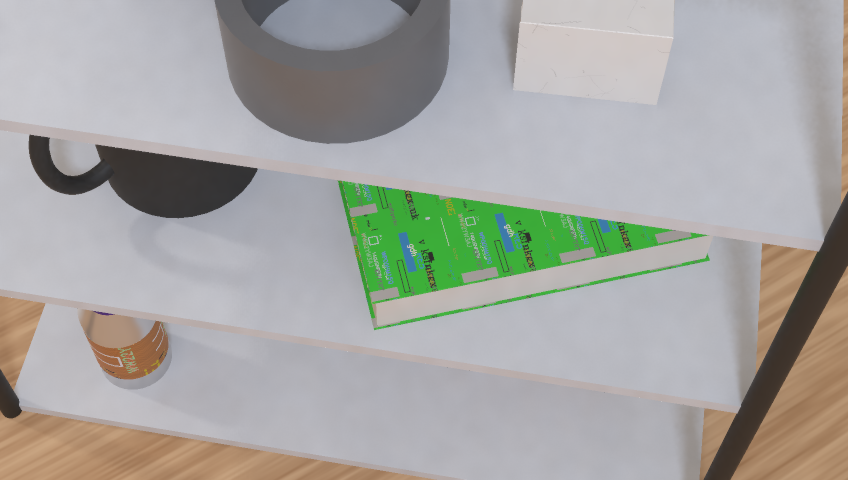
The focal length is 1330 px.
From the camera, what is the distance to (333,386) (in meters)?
0.85

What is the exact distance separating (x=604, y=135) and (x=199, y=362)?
390mm

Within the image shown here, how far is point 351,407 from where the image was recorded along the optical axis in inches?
33.07

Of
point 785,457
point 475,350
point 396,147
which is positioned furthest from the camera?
point 785,457

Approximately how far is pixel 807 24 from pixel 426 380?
361mm

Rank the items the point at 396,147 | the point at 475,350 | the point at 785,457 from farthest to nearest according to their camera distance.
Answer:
1. the point at 785,457
2. the point at 475,350
3. the point at 396,147

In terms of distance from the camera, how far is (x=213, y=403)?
33.11 inches

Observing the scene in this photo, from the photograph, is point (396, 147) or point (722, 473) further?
point (722, 473)

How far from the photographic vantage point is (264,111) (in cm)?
55.2

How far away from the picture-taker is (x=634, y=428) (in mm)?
833

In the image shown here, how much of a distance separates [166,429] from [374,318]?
0.21m

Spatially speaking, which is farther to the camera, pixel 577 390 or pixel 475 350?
pixel 577 390

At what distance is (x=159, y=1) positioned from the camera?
23.42 inches

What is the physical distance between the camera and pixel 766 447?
0.84 metres

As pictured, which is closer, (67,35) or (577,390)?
(67,35)

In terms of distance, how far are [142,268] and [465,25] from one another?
0.23 meters

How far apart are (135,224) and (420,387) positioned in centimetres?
22.4

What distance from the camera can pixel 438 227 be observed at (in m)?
0.69

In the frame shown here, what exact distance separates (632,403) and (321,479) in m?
0.20

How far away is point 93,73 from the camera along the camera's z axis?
57.4 centimetres

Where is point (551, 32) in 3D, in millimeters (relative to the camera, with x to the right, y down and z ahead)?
(51, -83, 535)

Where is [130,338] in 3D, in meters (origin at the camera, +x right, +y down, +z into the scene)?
(-0.174, 0.058, 0.791)

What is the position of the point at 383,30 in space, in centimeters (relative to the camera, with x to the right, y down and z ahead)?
(-1.8, -9.2, 58.7)
